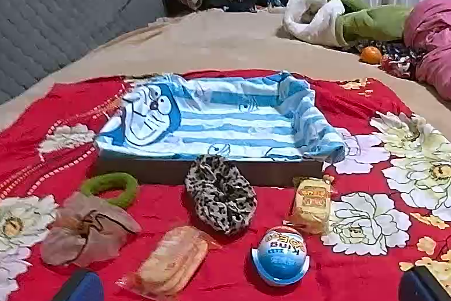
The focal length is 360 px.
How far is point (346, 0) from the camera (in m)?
1.253
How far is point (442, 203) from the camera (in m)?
0.403
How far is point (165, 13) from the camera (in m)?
1.846
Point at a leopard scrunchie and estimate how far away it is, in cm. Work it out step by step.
Location: (221, 200)
Edge pixels: (195, 214), (243, 176)
Size in the image = √((243 − 195)² + (214 − 176)²) = 61 px
Real size ≈ 6.8 cm
Depth = focal length × real size ÷ size in the image = 360 × 6.8 ÷ 61 = 40.1 cm
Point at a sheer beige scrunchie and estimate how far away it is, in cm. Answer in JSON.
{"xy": [89, 233], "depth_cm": 31.7}
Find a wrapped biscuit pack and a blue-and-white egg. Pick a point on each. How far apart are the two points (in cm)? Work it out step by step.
Wrapped biscuit pack: pixel (170, 265), depth ≈ 29.0 cm
Blue-and-white egg: pixel (280, 255), depth ≈ 29.8 cm
Gap across the image ≈ 9.4 cm
Depth gap = 29.8 − 29.0 = 0.8 cm
Distance = √(gap across the image² + depth gap²) = √(9.4² + 0.8²) = 9.4 cm
